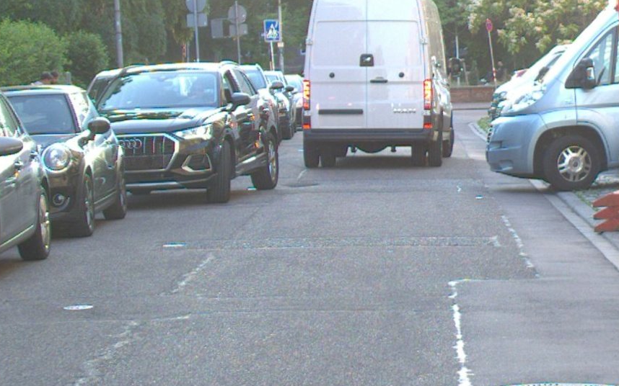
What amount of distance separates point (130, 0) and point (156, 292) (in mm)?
54751

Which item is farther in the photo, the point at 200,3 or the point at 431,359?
the point at 200,3

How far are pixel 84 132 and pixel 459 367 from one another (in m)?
11.5

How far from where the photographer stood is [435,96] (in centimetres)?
3560

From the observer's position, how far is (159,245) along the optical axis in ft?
72.3

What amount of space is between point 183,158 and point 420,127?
9.05m

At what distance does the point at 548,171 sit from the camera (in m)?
28.9

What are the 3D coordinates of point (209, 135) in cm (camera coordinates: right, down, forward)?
(-110, -63, 2729)

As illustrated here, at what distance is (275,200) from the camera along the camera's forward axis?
28.8 metres

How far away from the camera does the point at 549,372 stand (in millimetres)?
12507

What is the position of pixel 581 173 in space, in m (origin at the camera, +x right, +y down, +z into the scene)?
(3.19, -0.22, 28.80)

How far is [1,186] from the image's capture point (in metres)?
17.9

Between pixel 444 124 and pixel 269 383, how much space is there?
76.9 ft

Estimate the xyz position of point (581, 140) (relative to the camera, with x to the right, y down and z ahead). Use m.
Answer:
(3.21, -0.61, 29.05)

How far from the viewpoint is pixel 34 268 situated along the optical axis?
19987 millimetres

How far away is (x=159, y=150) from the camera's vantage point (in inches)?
1074

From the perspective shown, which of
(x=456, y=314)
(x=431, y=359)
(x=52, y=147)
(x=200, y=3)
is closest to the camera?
(x=431, y=359)

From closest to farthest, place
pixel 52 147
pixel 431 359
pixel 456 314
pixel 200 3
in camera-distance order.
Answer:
pixel 431 359
pixel 456 314
pixel 52 147
pixel 200 3

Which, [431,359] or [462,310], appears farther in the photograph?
[462,310]

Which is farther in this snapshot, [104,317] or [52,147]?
[52,147]

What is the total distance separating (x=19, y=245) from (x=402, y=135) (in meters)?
17.8

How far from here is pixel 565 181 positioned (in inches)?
1143

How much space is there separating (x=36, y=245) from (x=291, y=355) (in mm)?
6090
